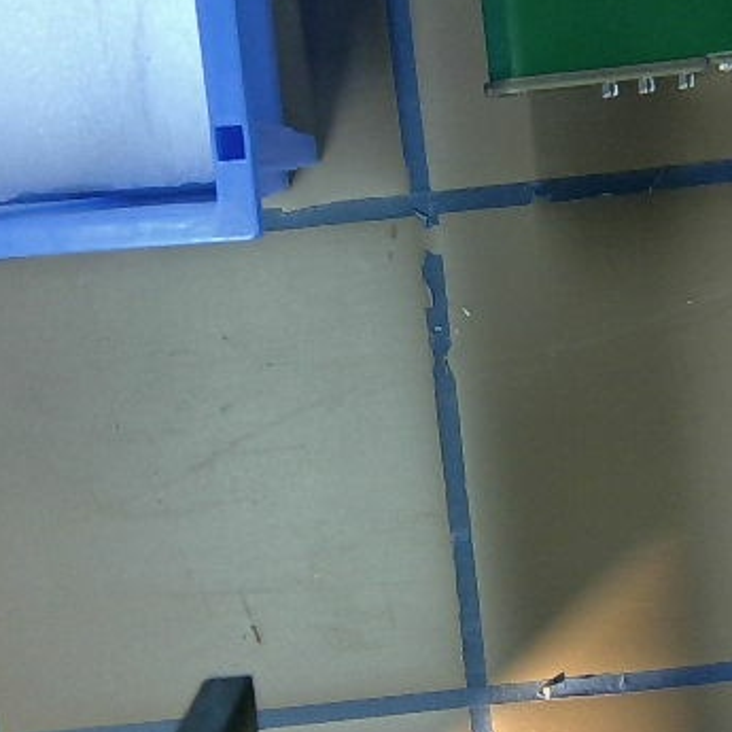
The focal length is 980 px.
Input: how far till the fingertips are even with the blue bin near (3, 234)
Use cm.
Output: 14.3 cm
Input: the move, not forward, that aims the claw at the blue bin? Use cm.
Output: 15.4 cm left, 7.4 cm up
